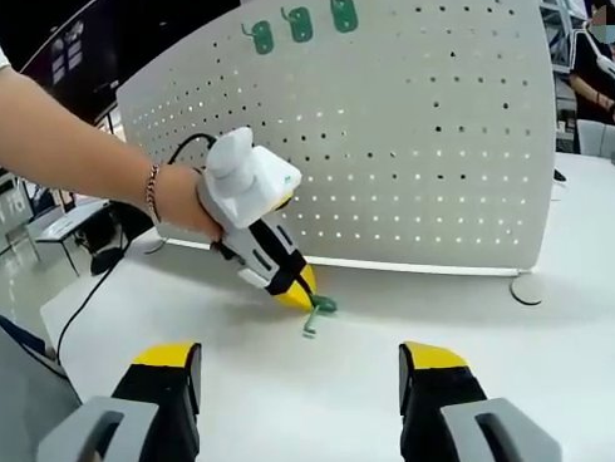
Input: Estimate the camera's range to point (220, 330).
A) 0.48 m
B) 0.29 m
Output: B
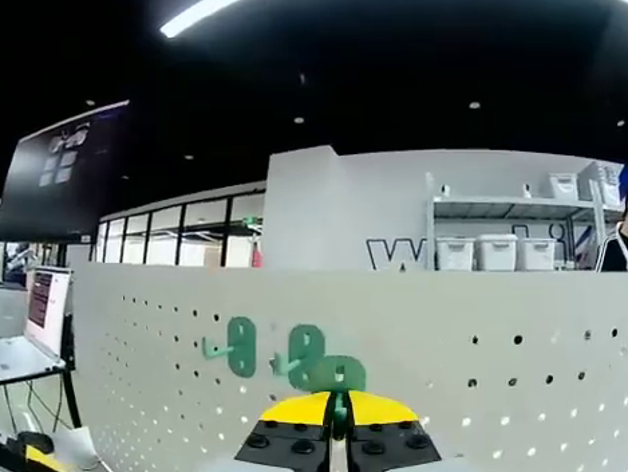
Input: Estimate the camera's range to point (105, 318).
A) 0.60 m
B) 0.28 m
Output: B
